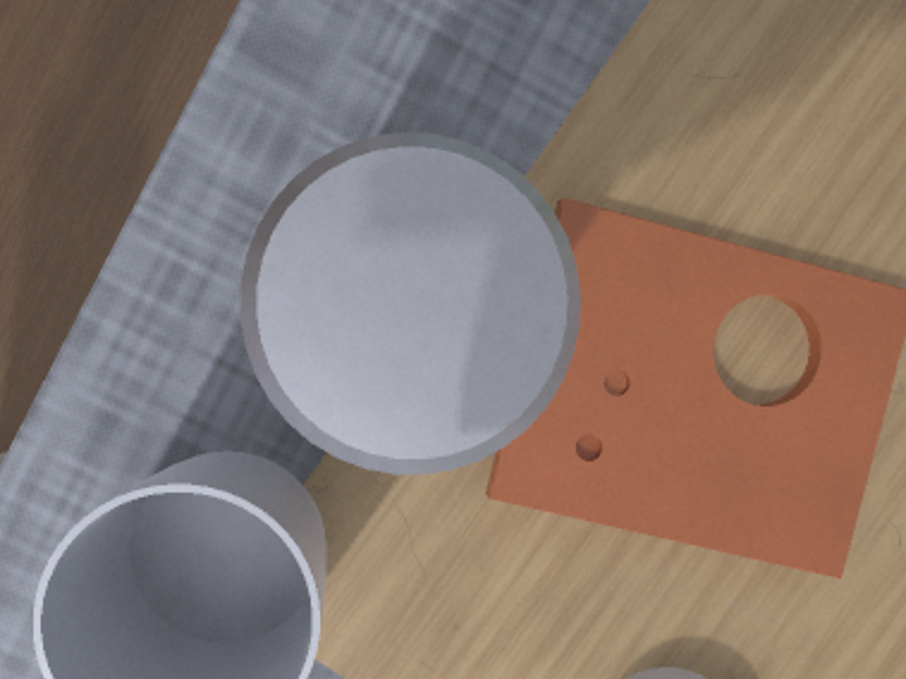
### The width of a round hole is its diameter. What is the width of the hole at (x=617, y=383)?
0.9 cm

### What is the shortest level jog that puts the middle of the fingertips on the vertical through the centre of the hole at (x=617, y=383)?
9.8 cm

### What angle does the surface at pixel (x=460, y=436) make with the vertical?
89°

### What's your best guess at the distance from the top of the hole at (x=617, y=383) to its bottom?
0.3 cm

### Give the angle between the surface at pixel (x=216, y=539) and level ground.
0°

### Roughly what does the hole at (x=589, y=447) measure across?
1.0 cm

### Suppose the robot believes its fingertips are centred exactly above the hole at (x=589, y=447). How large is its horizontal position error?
8.1 cm

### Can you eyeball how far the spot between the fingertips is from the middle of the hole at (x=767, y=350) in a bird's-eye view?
15.2 cm

